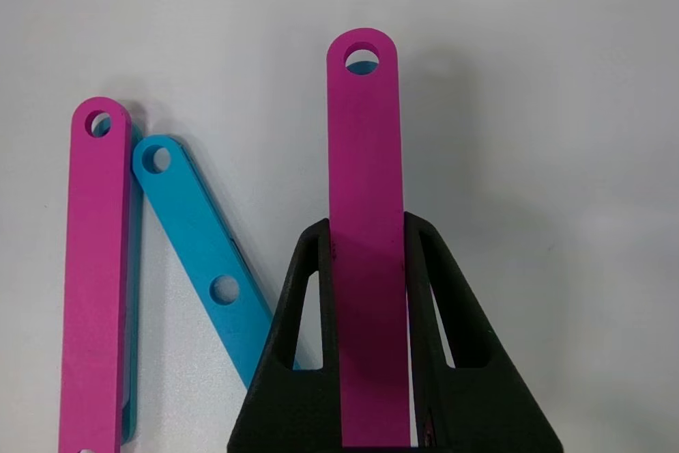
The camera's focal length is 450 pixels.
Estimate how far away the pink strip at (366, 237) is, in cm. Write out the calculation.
Physical span ~ 2.0 cm
Edges: (330, 239), (404, 236)
Apparent span = sqrt((404 - 330)**2 + (239 - 236)**2) = 74 px
Distance from the camera = focal length * physical span / apparent span = 450 * 2.0 / 74 = 12.2 cm
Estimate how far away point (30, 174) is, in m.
0.163
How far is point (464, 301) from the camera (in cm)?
9.9
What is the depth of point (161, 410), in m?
0.155
